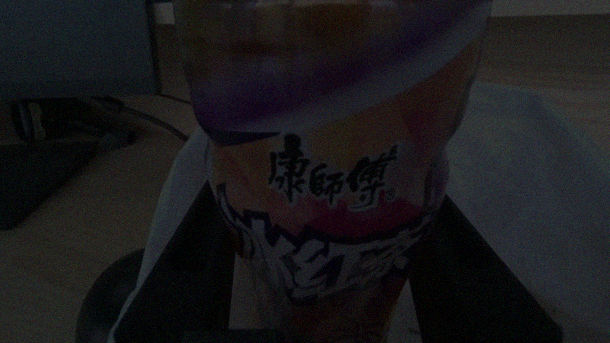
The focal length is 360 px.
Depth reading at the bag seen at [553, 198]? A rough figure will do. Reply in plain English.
Estimated at 190 millimetres.
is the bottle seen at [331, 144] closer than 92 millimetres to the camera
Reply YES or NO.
YES
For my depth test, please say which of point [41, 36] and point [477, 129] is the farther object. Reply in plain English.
point [41, 36]
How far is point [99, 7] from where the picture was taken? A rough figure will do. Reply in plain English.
312 millimetres, roughly.
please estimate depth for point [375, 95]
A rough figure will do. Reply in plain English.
That's 62 millimetres.
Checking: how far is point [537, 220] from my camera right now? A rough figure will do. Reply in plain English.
Roughly 198 millimetres from the viewpoint.
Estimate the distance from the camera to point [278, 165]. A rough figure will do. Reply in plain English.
The camera is 69 millimetres from point [278, 165].
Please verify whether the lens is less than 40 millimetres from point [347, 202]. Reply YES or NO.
NO
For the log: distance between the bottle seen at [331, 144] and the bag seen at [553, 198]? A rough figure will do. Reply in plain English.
Straight line: 176 millimetres.
